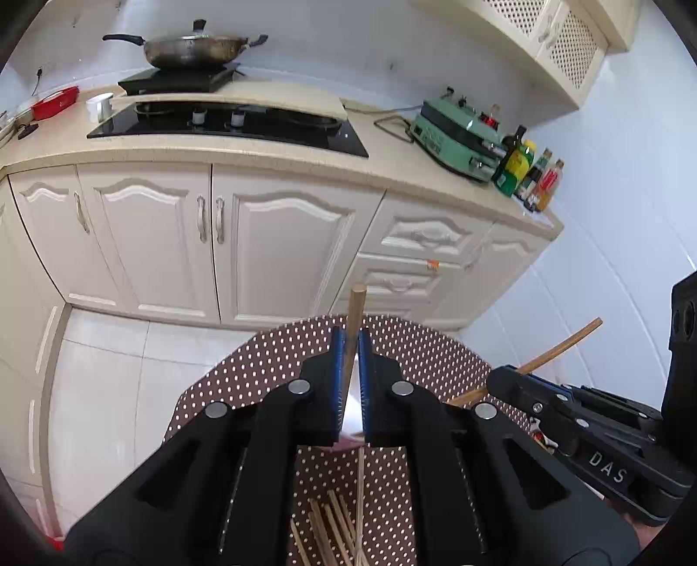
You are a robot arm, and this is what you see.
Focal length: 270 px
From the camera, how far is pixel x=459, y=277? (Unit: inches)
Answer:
37.9 in.
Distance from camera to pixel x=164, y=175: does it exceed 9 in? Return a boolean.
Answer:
True
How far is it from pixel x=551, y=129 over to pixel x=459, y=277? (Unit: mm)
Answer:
858 mm.
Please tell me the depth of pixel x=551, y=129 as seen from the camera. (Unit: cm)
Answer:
85.1 cm.
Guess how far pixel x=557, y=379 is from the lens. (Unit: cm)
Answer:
72.1 cm.
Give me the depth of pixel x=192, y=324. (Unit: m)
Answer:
0.935 m.
